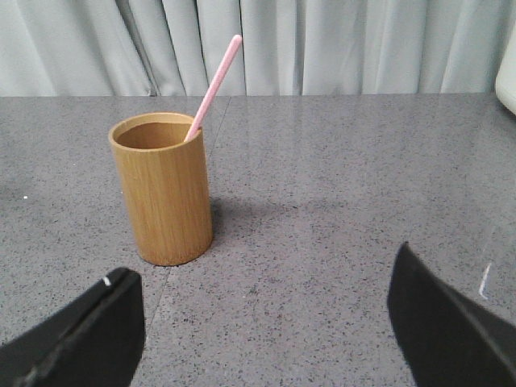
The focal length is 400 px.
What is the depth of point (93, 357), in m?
0.087
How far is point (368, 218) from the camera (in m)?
0.449
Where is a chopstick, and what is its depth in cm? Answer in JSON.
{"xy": [214, 88], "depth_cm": 33.5}
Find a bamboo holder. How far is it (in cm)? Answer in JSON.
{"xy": [163, 189], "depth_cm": 34.6}
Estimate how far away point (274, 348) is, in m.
0.316
